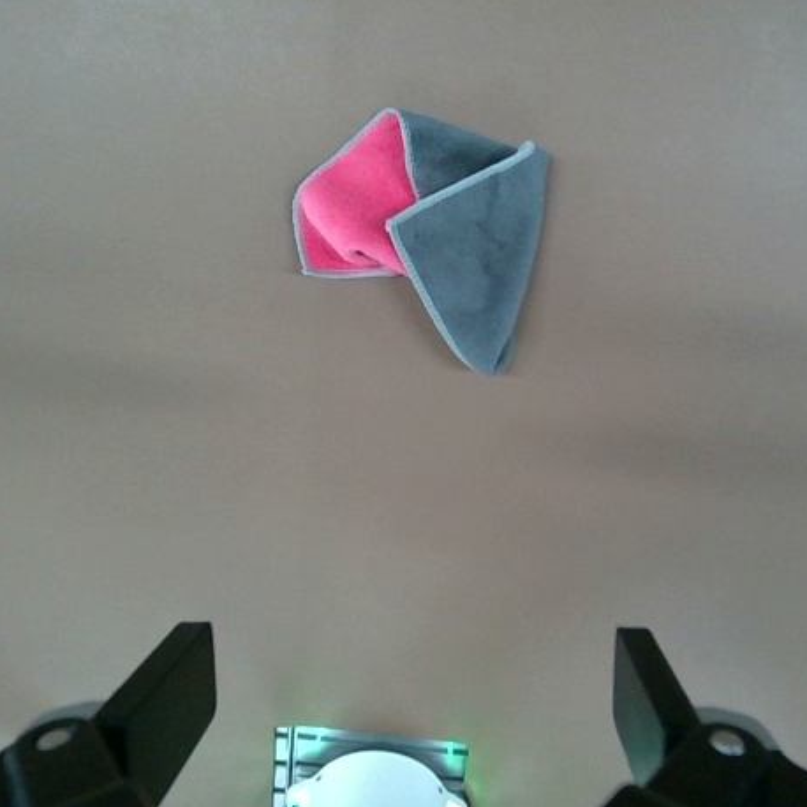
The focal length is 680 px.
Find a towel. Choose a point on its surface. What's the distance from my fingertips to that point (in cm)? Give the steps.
Where the fingertips would meet: at (421, 640), depth ≈ 16.4 cm
Towel: at (423, 199), depth ≈ 47.7 cm
Ahead = object depth − fingertip depth = 47.7 − 16.4 = 31.3 cm
Right of the fingertips ≈ -1.9 cm
Down from the fingertips ≈ -19.4 cm
Total distance = √(ahead² + right² + down²) = √(31.3² + (-1.9)² + (-19.4)²) = 36.9 cm
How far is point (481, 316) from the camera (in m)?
0.504
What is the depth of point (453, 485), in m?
0.577
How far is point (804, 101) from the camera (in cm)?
47.4
